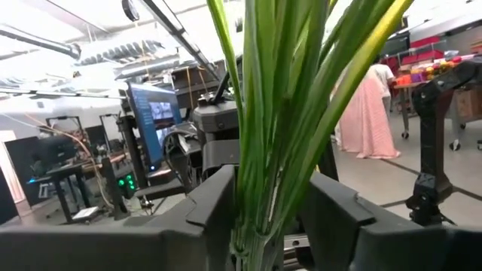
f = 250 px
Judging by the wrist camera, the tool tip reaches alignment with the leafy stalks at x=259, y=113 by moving up.
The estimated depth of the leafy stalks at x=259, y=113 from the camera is 88 mm.
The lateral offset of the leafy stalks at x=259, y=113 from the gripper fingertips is 4 mm left.
